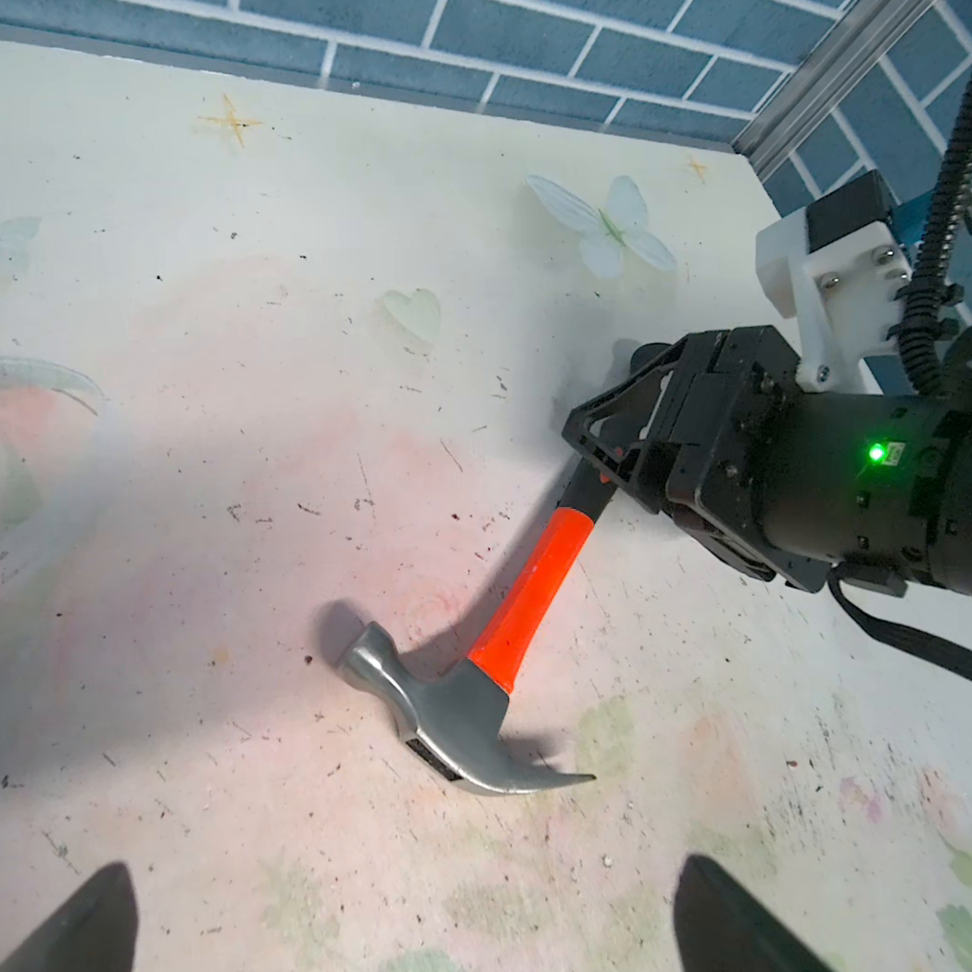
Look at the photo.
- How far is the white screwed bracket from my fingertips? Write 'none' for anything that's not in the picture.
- 25.1 centimetres.
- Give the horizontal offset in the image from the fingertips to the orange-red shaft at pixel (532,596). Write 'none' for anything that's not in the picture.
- 5.5 centimetres to the right.
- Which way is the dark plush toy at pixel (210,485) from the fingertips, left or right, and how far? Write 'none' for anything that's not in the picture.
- none
